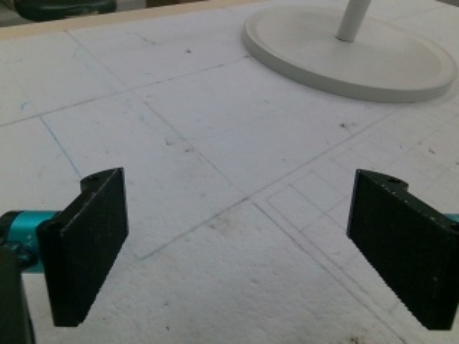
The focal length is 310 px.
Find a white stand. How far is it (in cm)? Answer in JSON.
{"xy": [387, 68], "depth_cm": 27.7}
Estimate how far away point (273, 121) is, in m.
0.215
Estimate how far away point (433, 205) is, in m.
0.171
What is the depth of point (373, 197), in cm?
9.0
